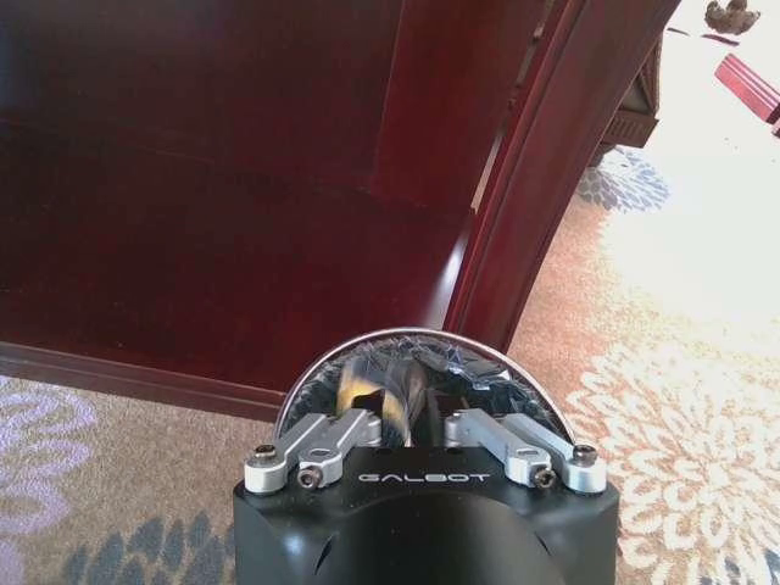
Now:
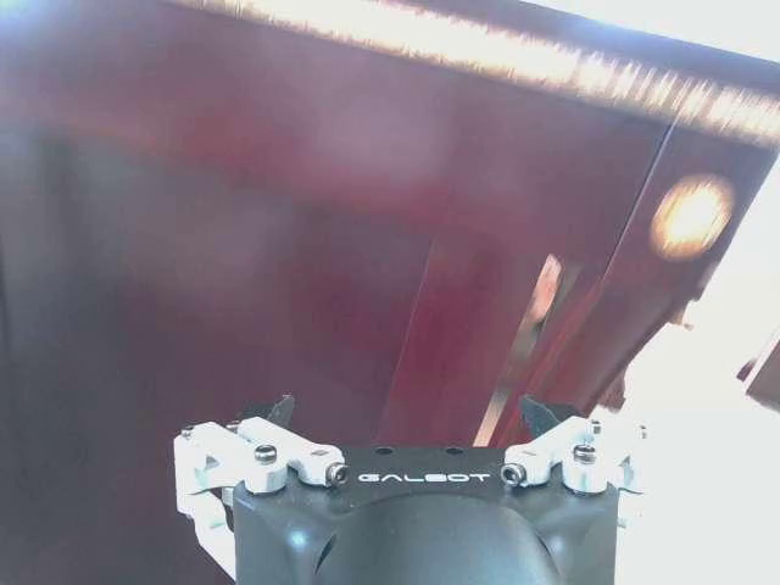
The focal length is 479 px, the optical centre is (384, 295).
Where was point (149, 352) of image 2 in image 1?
out of view
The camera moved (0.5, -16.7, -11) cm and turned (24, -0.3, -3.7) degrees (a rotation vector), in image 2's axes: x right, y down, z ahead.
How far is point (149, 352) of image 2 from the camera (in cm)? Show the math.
Same point in image 1: out of view, so can't triangulate
Depth ≈ 57.9 cm
